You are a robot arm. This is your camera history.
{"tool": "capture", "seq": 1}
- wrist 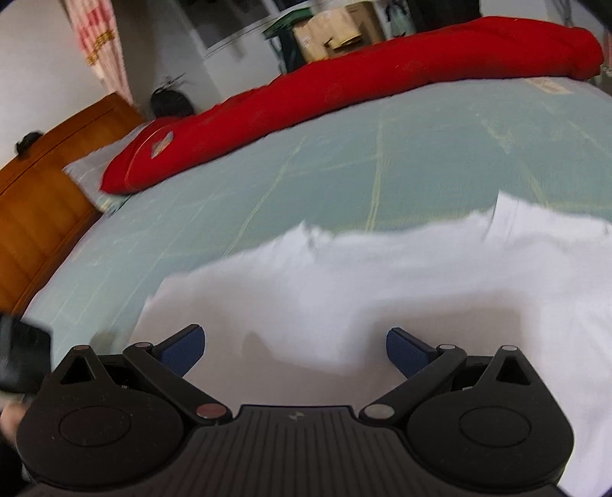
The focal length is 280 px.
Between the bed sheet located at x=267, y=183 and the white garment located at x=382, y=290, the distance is 28.6 centimetres.
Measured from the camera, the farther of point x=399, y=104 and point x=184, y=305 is point x=399, y=104.
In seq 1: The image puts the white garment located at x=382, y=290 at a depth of 17.0 centimetres.
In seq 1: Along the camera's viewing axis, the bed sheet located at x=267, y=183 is 40.5 centimetres out.
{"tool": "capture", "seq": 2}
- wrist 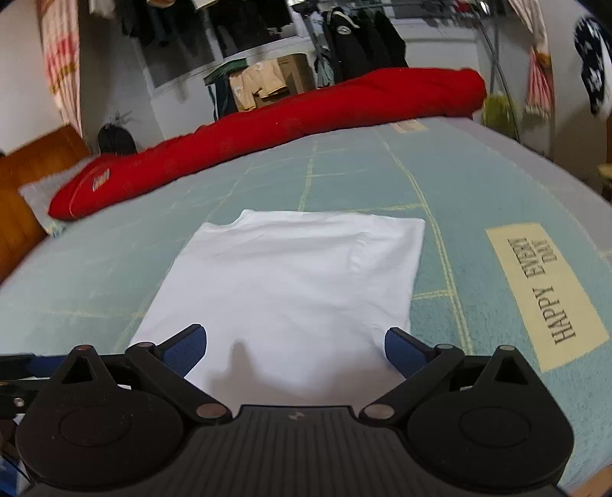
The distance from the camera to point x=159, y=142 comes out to 236.4 centimetres.
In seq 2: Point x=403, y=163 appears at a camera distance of 41.7 centimetres.
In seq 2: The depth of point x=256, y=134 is 71.6 centimetres.
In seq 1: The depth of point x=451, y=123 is 31.8 centimetres.
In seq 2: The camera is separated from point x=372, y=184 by 37.9 centimetres.
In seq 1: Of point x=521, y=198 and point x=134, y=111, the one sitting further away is point x=134, y=111.
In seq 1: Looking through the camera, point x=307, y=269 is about 21.5 centimetres away.
